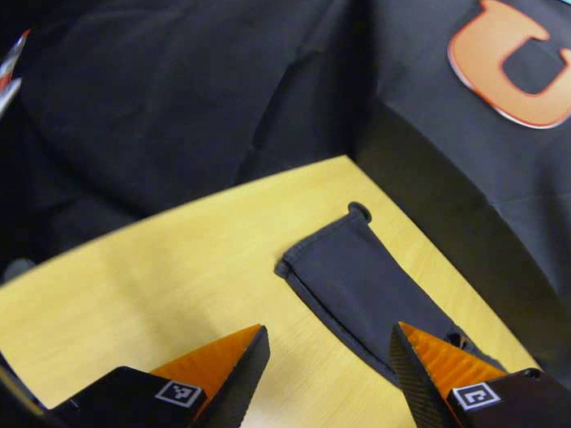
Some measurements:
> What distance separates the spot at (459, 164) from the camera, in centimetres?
Its depth is about 41.7 cm.
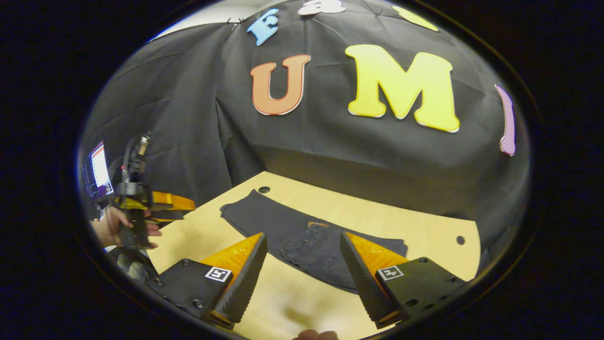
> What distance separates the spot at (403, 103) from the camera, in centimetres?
Its depth is about 36.5 cm.
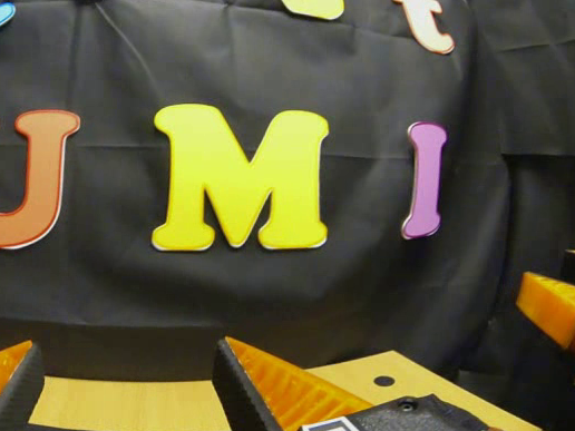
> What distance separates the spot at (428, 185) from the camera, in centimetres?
Its depth is about 87.4 cm.
